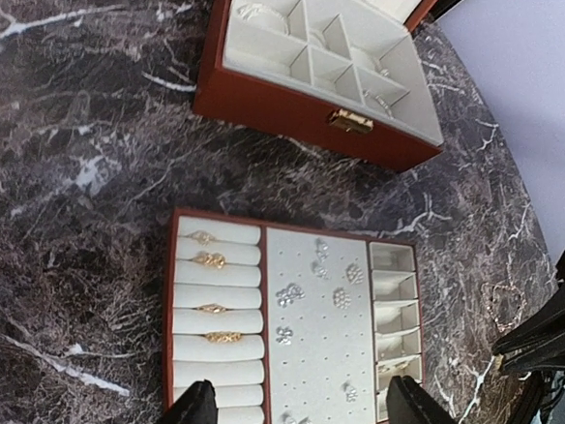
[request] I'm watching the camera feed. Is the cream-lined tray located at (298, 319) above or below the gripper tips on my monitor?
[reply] Above
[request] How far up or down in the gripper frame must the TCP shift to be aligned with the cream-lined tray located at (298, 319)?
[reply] 5.9 cm down
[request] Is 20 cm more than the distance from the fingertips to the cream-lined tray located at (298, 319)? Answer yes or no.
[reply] Yes
